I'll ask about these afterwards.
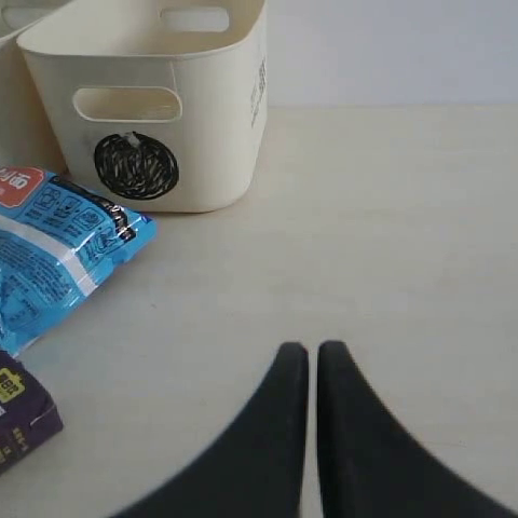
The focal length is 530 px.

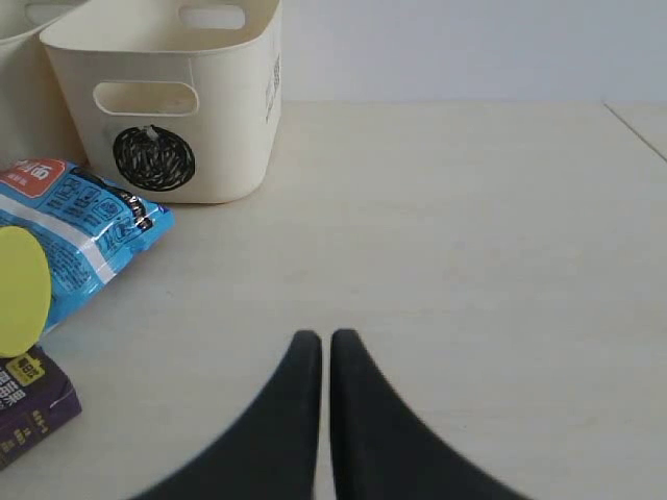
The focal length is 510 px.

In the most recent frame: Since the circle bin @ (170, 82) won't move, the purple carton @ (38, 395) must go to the right in the image to meet it.
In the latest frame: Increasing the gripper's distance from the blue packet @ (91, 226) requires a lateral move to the right.
